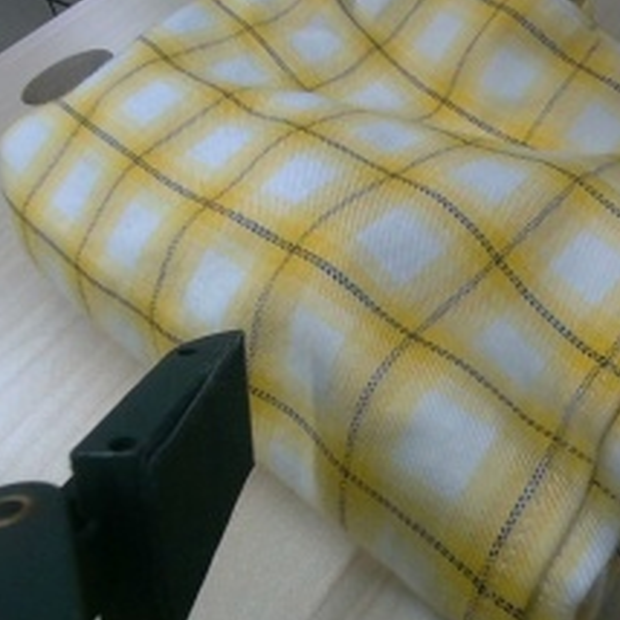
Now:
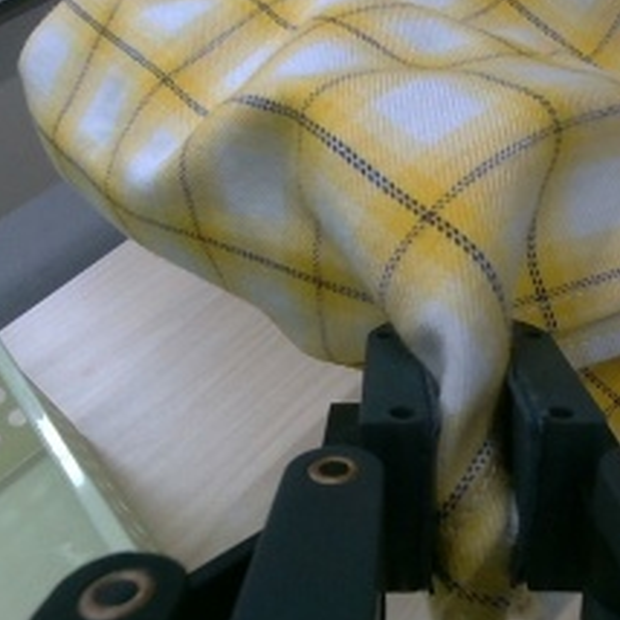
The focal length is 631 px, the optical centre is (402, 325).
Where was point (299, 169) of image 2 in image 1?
moved
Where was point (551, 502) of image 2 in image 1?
on the gripper
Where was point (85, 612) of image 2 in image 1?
on the gripper
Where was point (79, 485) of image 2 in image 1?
out of view
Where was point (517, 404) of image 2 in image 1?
on the gripper
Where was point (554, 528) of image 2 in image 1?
on the gripper
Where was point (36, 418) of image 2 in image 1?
out of view
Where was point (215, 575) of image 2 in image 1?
on the gripper
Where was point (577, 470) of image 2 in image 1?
on the gripper
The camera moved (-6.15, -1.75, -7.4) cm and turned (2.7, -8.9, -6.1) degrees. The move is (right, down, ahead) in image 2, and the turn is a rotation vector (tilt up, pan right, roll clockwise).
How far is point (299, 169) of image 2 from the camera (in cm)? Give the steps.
In image 1: it moved, so can't triangulate
Estimated depth ≈ 9.5 cm
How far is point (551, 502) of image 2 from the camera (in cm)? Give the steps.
In image 1: it moves with the camera, so can't triangulate
Estimated depth ≈ 7.8 cm
